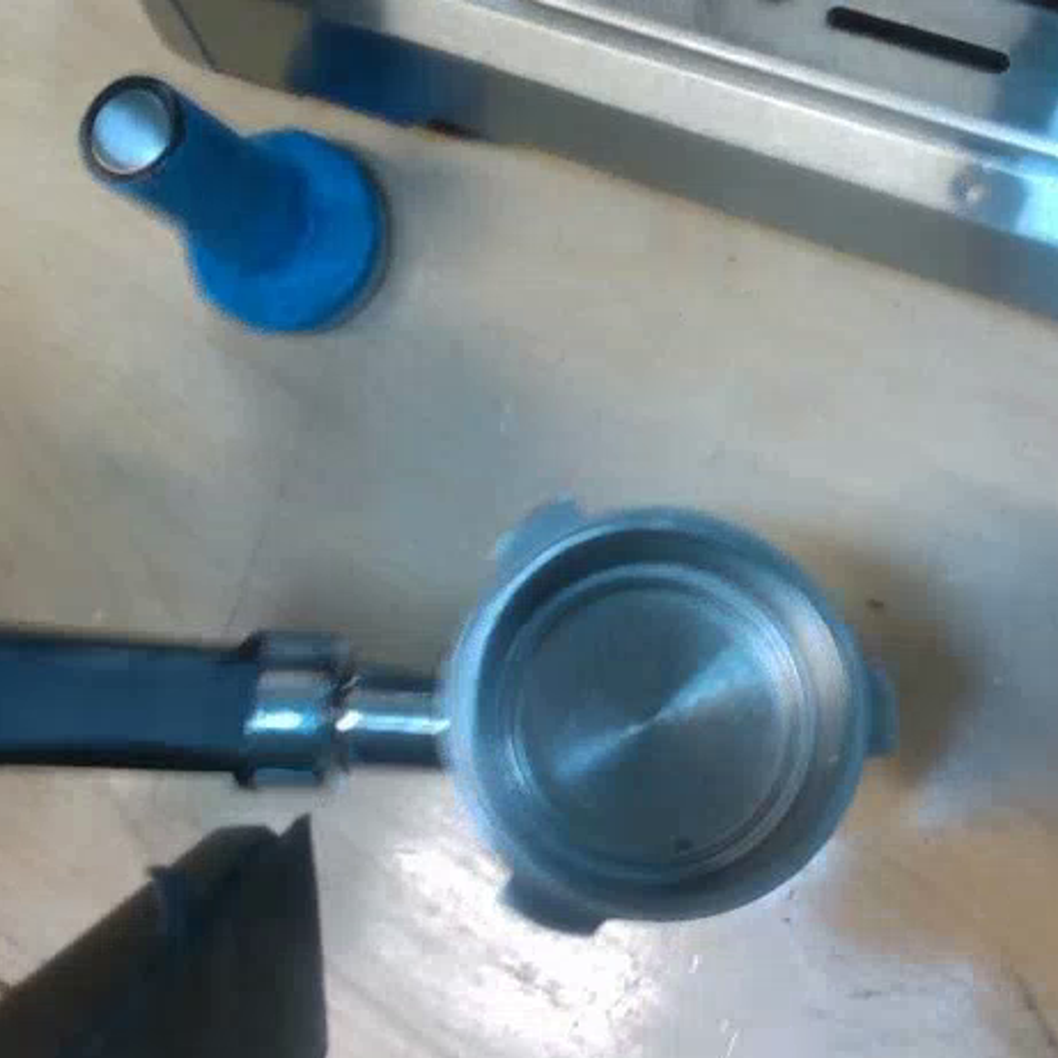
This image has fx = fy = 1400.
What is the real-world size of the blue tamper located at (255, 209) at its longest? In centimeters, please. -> 7.2
